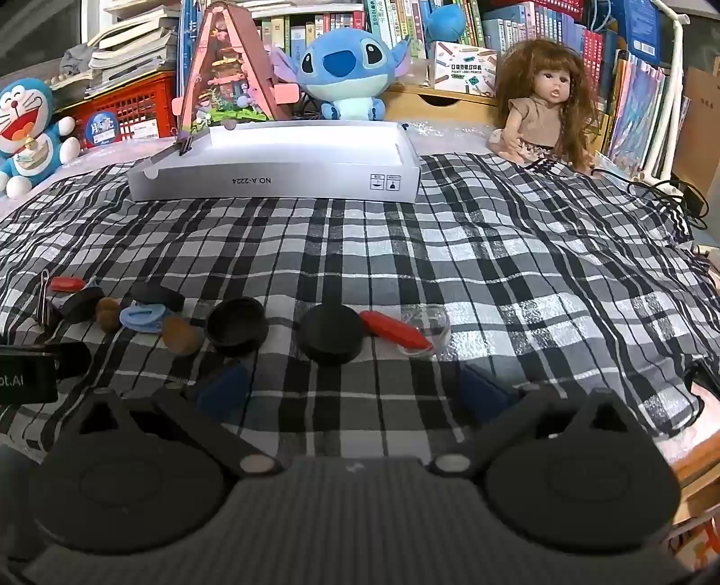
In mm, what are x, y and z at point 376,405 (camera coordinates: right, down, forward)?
(9, 52, 140)

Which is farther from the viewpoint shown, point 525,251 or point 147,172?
point 147,172

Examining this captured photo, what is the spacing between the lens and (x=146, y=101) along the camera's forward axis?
1.584ft

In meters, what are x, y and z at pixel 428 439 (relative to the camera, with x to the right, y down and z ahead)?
(0.030, 0.062, 0.124)

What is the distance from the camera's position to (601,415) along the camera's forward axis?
0.198ft

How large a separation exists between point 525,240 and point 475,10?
556 mm

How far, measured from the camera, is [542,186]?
13.36 inches

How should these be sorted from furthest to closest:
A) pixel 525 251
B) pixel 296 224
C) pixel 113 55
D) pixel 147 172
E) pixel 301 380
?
pixel 113 55, pixel 147 172, pixel 296 224, pixel 525 251, pixel 301 380

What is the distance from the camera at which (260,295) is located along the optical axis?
191 mm

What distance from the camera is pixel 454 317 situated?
0.186 metres

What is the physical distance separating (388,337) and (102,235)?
271 mm

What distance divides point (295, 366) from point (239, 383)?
3.7 cm

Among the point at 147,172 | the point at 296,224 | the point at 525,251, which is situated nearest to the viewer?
the point at 525,251

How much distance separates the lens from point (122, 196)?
30.0cm

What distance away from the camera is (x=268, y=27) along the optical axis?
0.465m

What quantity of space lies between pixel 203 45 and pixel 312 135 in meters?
0.233

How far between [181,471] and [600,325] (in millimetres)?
221

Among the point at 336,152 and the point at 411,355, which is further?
the point at 336,152

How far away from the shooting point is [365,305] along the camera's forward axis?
0.630 feet

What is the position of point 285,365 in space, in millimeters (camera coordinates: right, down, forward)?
(-34, 38, 156)

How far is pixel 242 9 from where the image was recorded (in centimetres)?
37.7

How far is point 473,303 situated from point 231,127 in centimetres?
45.2

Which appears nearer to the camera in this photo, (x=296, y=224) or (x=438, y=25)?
(x=296, y=224)
